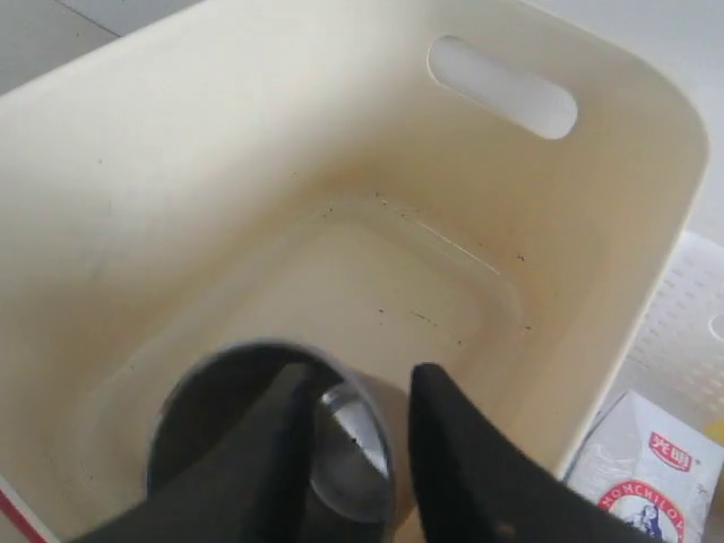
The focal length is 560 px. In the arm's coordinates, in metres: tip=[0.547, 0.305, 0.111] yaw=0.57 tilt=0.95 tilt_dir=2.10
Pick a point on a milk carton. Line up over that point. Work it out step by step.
Milk carton: pixel (645, 466)
Going straight down, the gripper lands at: (336, 513)
Error right in the picture: about 0.115 m
Error up in the picture: about 0.013 m
Picture right, in the arm's axes = (cos(yaw), sin(yaw)) = (cos(0.57), sin(0.57)) = (0.842, 0.540)
Picture up, in the arm's axes = (-sin(yaw), cos(yaw)) = (-0.540, 0.842)
Move = error right * picture right + error up * picture up = 0.115 * (0.842, 0.540) + 0.013 * (-0.540, 0.842) = (0.090, 0.073) m
Goal = tip + move = (0.547, 0.305) + (0.090, 0.073) = (0.637, 0.378) m
Length of the move = sqrt(0.090^2 + 0.073^2) = 0.116 m
Lined up to begin with (within 0.02 m)? 0.116 >= 0.02, so no
